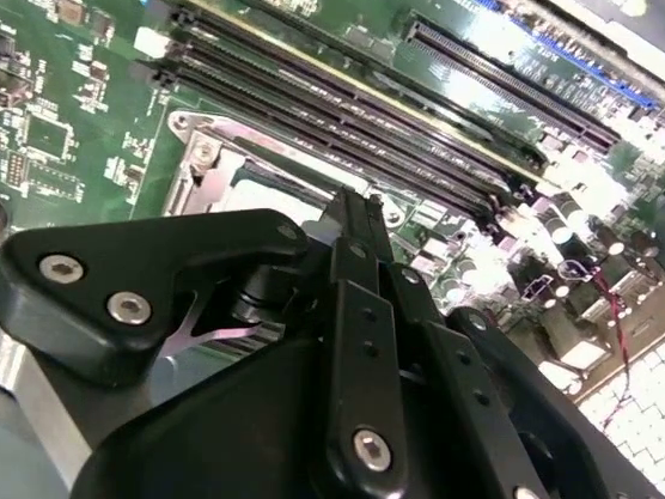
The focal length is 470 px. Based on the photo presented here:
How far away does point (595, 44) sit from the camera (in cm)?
9.7

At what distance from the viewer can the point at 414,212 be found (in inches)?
7.99

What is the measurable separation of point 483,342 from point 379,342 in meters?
0.039

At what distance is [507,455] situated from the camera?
7.3cm

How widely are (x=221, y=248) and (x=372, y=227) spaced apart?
57mm

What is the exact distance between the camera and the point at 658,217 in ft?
0.677

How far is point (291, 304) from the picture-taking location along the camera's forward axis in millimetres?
110

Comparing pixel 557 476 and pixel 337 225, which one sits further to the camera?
pixel 337 225

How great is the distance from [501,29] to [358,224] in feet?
0.284

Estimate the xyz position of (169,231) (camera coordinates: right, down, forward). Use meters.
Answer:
(-0.032, -0.003, 0.091)

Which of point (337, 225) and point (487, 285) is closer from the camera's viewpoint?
point (337, 225)

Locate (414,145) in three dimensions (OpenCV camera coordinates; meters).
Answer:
(0.031, -0.040, 0.184)

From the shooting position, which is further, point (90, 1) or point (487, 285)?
point (487, 285)

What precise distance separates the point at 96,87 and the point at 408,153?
118mm

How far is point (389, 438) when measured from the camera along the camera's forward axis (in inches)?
2.61

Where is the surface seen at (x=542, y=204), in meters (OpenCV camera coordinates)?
(0.079, -0.017, 0.180)

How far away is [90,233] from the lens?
0.080 metres

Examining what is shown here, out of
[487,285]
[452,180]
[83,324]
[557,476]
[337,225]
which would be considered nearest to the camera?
[83,324]

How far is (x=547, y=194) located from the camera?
18.2 cm

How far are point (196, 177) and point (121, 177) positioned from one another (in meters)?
0.032

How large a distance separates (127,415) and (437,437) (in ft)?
0.164

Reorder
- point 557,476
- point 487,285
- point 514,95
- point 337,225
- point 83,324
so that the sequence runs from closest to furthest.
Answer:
point 83,324 → point 557,476 → point 337,225 → point 514,95 → point 487,285

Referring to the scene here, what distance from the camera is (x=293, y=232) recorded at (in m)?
0.114
